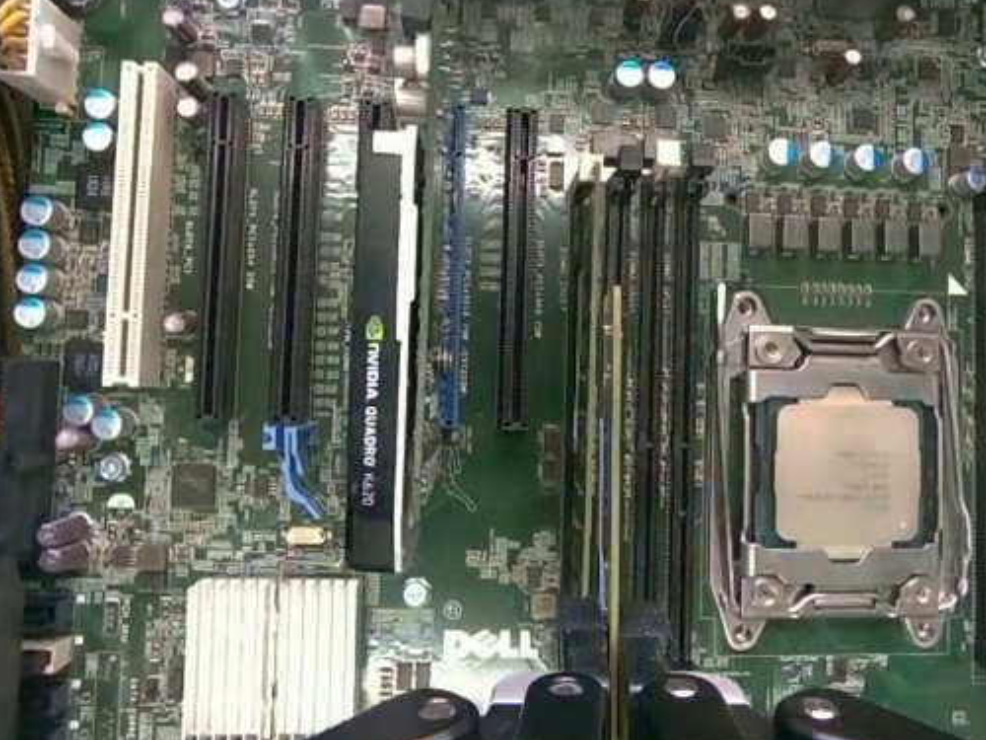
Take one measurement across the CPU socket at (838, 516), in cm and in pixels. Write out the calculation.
Real span ≈ 8.2 cm
Opposite edges: (837, 331), (840, 617)
Span in the image = √((840 - 837)² + (617 - 331)²) = 286 px
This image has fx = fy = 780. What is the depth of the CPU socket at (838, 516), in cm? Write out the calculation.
Distance from the camera = focal length · real span / span in the image = 780 · 8.2 / 286 = 22.4 cm
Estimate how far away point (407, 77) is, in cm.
16.5
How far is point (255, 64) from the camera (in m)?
0.22
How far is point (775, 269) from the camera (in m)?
0.23
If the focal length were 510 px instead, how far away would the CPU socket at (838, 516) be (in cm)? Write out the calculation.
Distance from the camera = focal length · real span / span in the image = 510 · 8.2 / 286 = 14.6 cm
